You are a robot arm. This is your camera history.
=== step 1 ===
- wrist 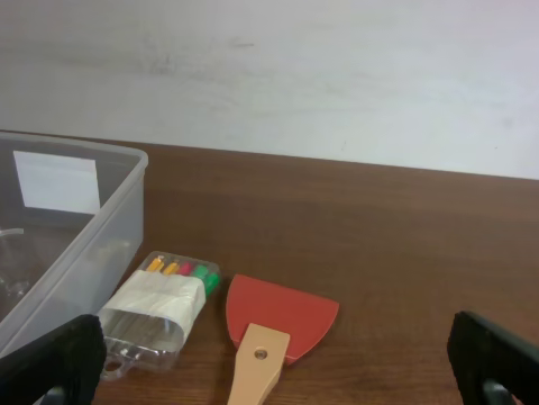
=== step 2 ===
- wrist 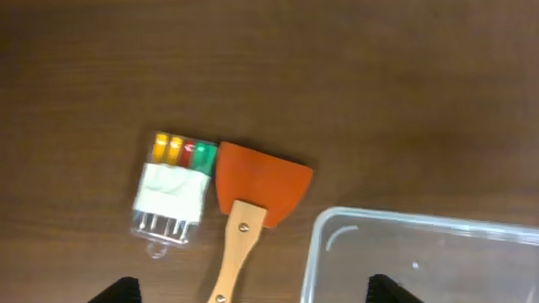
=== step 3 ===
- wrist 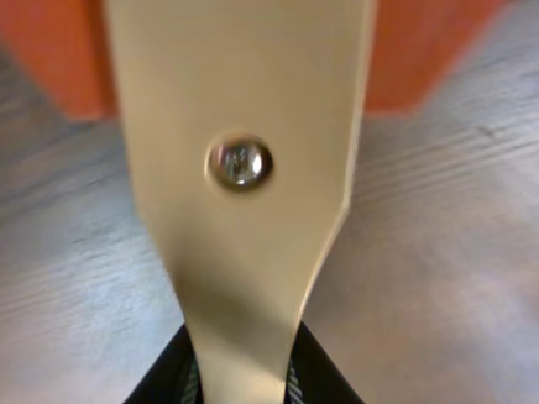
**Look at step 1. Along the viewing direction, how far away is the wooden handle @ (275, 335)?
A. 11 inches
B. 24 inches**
A. 11 inches

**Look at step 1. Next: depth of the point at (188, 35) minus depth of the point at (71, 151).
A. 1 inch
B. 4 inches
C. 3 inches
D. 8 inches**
D. 8 inches

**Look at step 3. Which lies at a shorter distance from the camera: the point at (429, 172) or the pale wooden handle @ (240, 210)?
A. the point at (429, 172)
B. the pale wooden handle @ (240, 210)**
B. the pale wooden handle @ (240, 210)

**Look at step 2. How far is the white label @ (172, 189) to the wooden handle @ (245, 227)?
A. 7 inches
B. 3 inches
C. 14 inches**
B. 3 inches

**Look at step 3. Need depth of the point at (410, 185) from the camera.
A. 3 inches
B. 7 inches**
A. 3 inches

